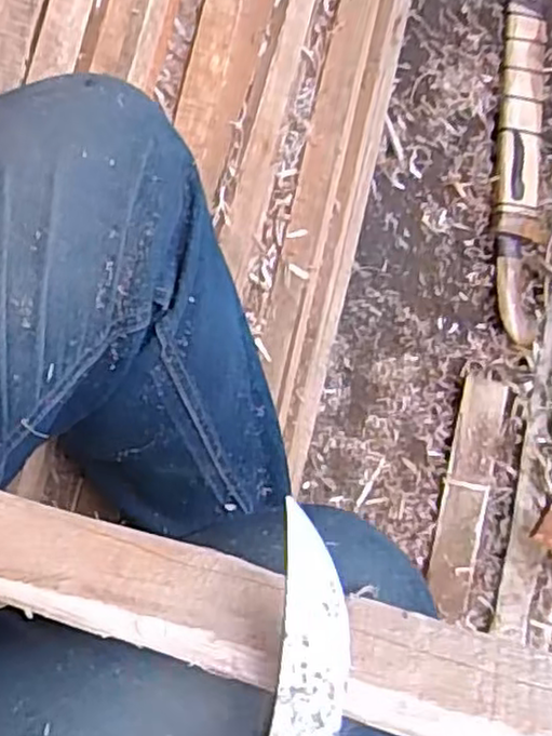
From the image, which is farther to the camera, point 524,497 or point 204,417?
point 524,497

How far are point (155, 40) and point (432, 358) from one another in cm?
53.5

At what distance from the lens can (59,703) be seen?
0.894 ft

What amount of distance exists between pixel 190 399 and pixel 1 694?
22.0cm

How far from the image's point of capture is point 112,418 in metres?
0.46

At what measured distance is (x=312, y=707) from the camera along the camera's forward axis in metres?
0.24

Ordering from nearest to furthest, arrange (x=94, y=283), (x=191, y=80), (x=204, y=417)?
(x=94, y=283) → (x=204, y=417) → (x=191, y=80)

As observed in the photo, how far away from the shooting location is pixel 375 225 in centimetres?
92.3

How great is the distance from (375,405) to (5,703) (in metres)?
0.69

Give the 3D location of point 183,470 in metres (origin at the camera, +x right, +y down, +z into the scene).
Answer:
(-0.062, 0.068, 0.497)

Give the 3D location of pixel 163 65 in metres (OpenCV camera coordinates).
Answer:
(-0.095, -0.255, 0.632)

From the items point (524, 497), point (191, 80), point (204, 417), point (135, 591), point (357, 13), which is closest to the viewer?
point (135, 591)

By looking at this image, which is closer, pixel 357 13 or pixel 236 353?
pixel 236 353

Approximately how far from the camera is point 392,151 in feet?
3.09

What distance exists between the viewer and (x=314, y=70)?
73.1 centimetres

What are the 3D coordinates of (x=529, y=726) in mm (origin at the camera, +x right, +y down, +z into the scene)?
(82, 116, 246)

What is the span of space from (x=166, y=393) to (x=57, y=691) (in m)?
0.21

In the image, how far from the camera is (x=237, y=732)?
27.0 cm

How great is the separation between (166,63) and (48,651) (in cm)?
51.3

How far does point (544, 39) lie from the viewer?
1031 millimetres

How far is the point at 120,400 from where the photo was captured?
0.45 meters

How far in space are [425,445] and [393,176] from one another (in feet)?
1.11

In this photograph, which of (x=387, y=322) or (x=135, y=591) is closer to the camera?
(x=135, y=591)
